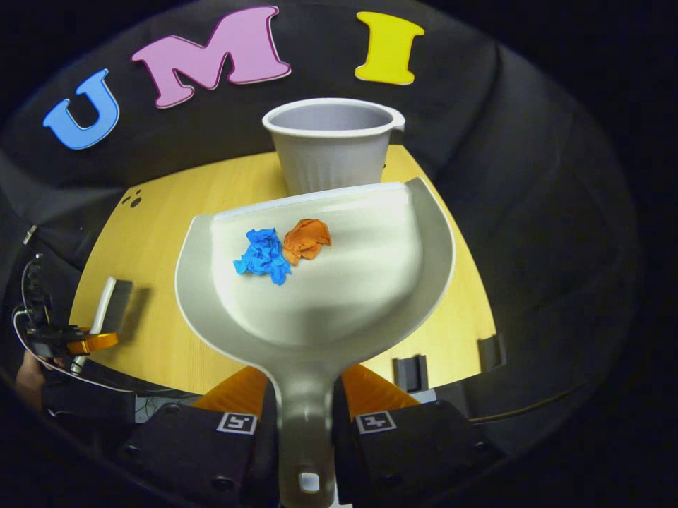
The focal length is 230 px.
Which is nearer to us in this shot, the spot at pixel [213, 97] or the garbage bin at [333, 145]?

I'd say the garbage bin at [333, 145].

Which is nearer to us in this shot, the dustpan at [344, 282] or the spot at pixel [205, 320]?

I'd say the spot at pixel [205, 320].

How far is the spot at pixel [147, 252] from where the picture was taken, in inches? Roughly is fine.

About 14 inches from the camera.

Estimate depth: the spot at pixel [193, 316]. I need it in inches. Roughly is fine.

It's 5 inches away.

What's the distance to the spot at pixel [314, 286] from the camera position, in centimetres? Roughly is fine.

16 centimetres, roughly.

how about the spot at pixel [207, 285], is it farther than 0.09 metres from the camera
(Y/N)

Y

